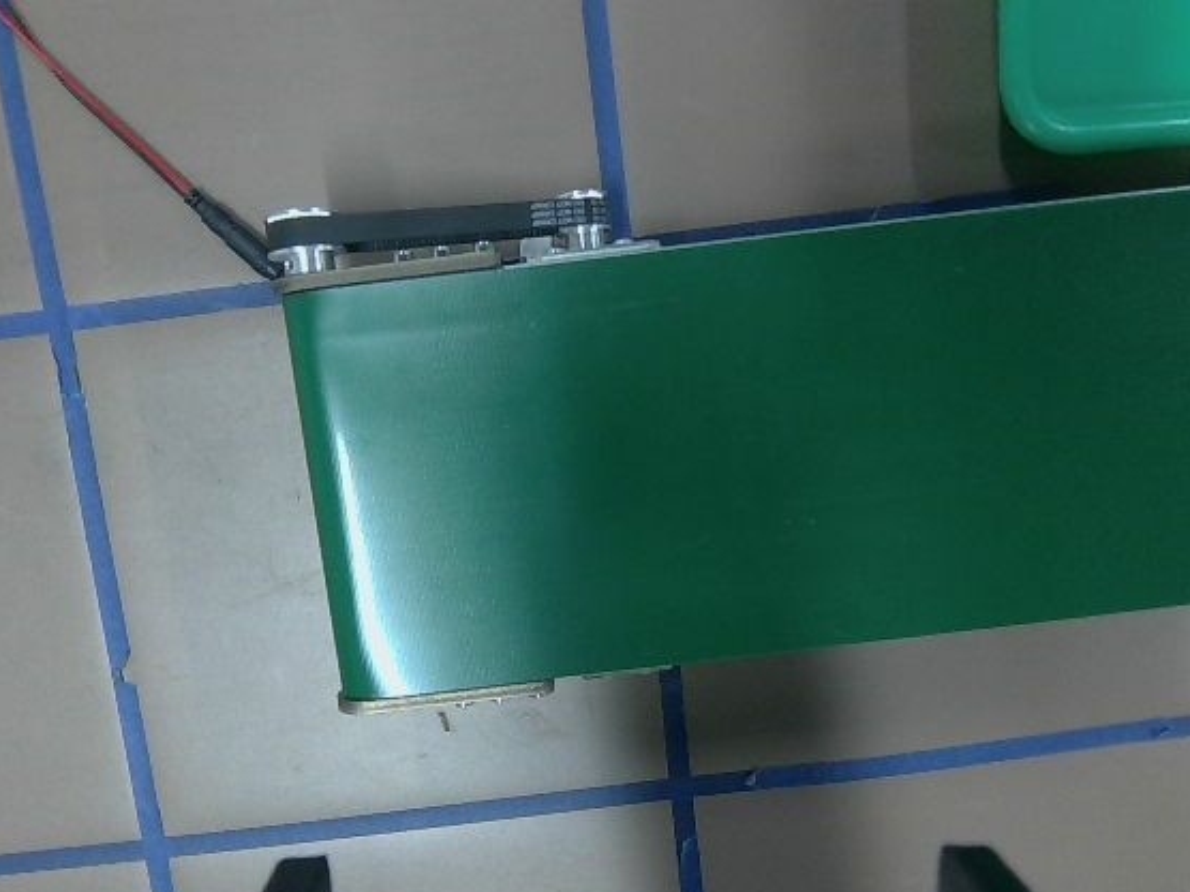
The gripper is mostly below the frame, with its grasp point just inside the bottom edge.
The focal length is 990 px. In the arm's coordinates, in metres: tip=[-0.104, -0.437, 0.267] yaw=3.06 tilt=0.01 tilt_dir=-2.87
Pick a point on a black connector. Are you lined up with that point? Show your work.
Black connector: at (240, 240)
Where the gripper would land: (581, 615)
Gap right in the picture ≈ -0.134 m
Gap up in the picture ≈ 0.148 m
Picture right, in the arm's axes = (cos(yaw), sin(yaw)) = (cos(3.06), sin(3.06)) = (-0.997, 0.082)
Picture up, in the arm's axes = (-sin(yaw), cos(yaw)) = (-0.082, -0.997)
Move = gap right * picture right + gap up * picture up = -0.134 * (-0.997, 0.082) + 0.148 * (-0.082, -0.997) = (0.121, -0.159) m
Target = tip + move = (-0.104, -0.437) + (0.121, -0.159) = (0.017, -0.596) m
Length of the move = sqrt(0.121^2 + (-0.159)^2) = 0.200 m
Lined up (within 0.02 m)? 0.200 >= 0.02, so no
